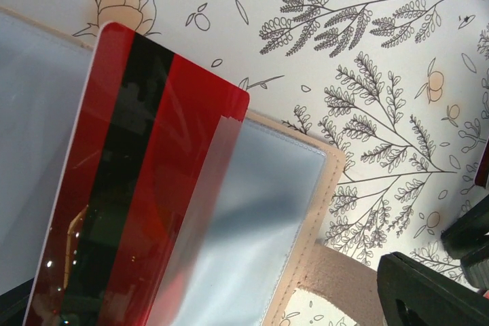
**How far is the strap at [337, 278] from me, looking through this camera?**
12.5 cm

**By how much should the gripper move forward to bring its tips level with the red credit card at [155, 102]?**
0.6 cm

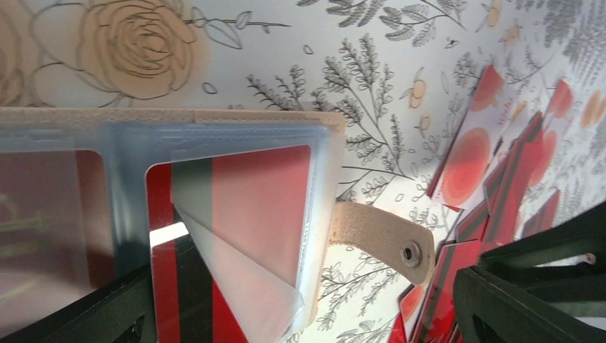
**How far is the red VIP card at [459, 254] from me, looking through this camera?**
23.2 cm

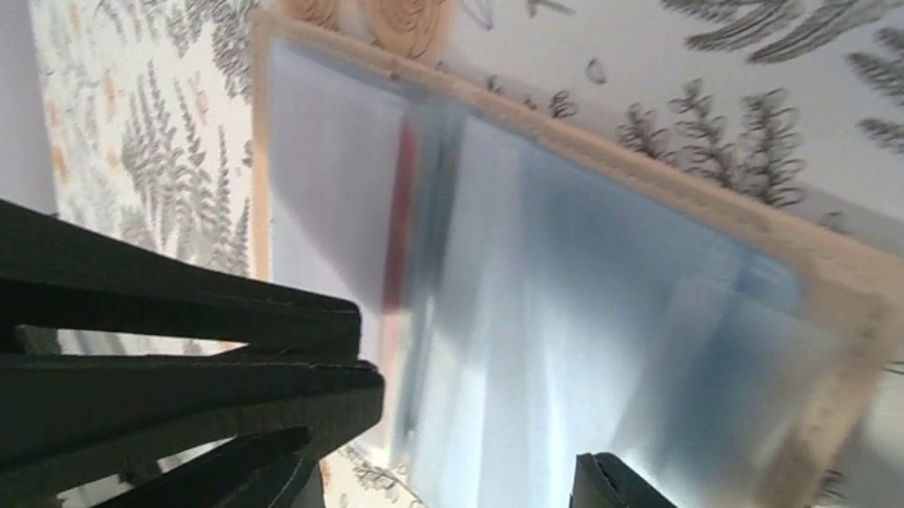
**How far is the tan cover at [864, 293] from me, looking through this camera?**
7.8 cm

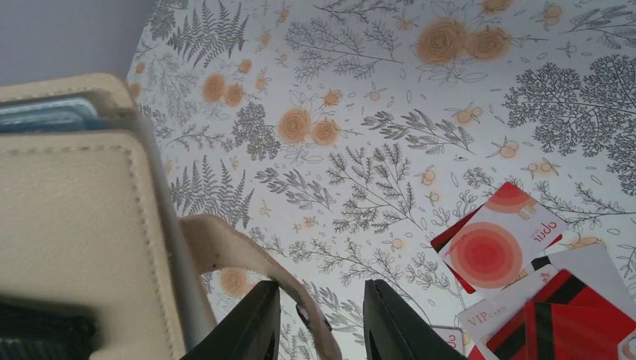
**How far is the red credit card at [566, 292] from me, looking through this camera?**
24.0 cm

